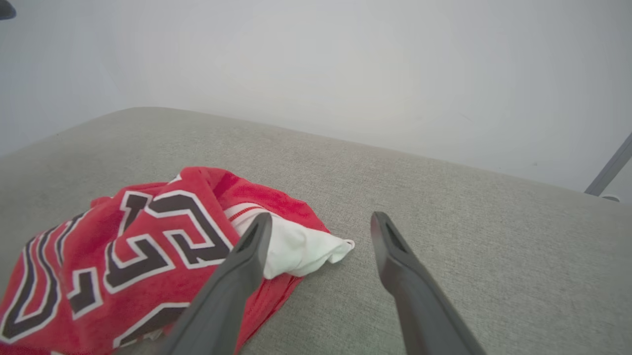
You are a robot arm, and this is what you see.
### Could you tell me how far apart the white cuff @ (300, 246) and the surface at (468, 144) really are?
I'd say 47.0 cm.

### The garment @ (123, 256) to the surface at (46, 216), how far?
~26.0 cm

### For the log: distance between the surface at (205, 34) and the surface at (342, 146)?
My estimate is 45.2 cm.

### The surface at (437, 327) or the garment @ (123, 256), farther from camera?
My answer is the garment @ (123, 256).

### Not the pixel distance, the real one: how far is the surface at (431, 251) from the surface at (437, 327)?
Just about 17.1 cm.

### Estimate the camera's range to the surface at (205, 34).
Close to 56.2 cm.

